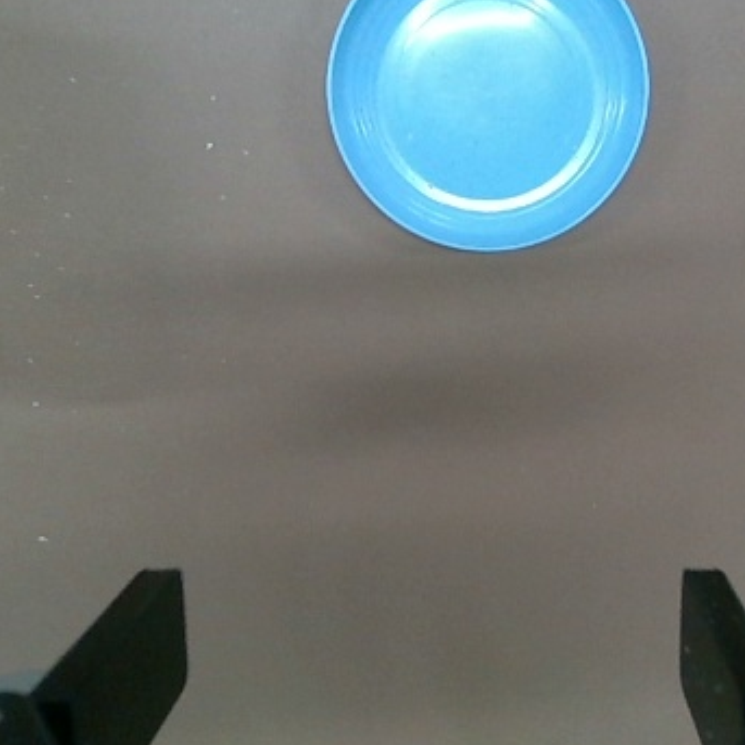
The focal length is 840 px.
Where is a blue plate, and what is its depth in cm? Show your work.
Location: (489, 83)
Endpoints: (329, 87), (648, 87)
Span in pixels = 648 - 329 = 319 px
Actual span ~ 19.9 cm
Depth = focal length * actual span / span in pixels = 840 * 19.9 / 319 = 52.4 cm
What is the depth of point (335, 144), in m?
0.543
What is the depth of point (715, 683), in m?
0.123
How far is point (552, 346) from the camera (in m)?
0.585
